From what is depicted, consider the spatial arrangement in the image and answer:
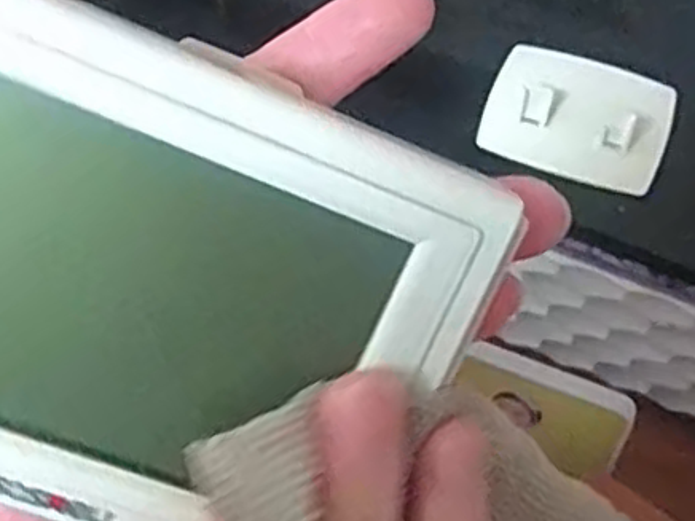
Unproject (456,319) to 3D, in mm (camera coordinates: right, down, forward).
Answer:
(20, 11, 167)

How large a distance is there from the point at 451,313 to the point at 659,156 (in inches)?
19.20

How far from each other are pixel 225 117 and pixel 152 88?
0.01 metres

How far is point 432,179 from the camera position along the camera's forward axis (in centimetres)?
16.1

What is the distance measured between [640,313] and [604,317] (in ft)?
0.14

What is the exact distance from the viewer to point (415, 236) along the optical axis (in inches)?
6.38

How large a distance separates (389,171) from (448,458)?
2.12 inches

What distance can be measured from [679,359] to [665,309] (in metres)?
0.08

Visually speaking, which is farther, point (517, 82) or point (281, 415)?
point (517, 82)

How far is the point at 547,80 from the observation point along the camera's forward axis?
24.98 inches

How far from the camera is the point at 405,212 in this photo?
160 millimetres

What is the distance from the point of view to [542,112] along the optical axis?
0.62 m

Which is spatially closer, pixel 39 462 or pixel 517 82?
pixel 39 462

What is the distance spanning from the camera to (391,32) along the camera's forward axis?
0.17 m

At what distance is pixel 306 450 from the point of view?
158 mm

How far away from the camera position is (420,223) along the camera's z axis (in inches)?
6.35

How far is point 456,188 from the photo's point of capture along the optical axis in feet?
0.53

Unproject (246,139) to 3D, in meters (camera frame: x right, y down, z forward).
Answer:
(-0.016, -0.020, 0.155)

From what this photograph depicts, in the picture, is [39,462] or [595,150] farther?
[595,150]

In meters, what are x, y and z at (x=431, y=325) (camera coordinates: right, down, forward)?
(0.015, 0.012, 0.168)
